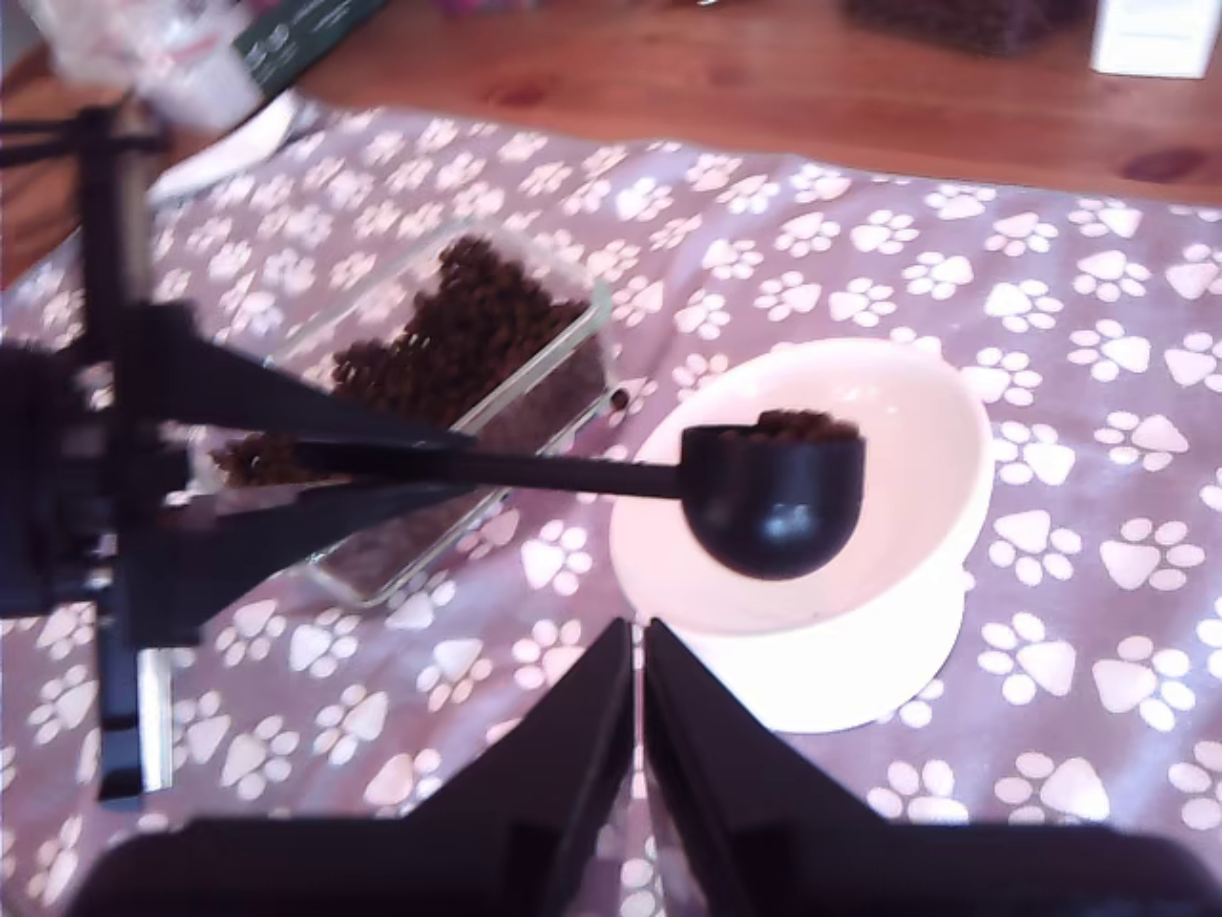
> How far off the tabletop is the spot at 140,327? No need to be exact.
193 millimeters
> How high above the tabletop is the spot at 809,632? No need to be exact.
76 millimeters
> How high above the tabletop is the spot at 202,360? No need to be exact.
183 millimeters
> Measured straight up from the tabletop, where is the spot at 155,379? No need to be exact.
184 millimeters
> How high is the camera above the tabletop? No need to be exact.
304 millimeters
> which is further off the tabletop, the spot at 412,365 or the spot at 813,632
the spot at 813,632
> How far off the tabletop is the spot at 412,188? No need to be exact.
0 millimeters
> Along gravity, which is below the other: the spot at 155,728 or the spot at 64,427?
the spot at 155,728
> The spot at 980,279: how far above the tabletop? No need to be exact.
0 millimeters
